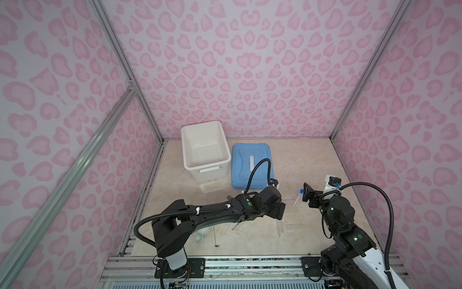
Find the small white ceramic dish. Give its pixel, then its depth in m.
(198, 237), 0.822 m
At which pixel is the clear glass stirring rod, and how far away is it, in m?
(228, 226), 0.863 m
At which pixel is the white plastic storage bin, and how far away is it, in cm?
(206, 152), 115.4 cm
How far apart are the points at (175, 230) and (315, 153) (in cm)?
98.3
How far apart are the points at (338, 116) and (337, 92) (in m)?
0.18
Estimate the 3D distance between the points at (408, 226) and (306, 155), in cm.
56.2
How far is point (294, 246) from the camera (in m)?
0.81
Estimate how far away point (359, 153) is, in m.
1.02
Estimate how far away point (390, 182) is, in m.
0.82
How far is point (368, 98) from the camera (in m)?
0.94
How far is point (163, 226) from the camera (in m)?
0.47
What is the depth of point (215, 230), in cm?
85.1
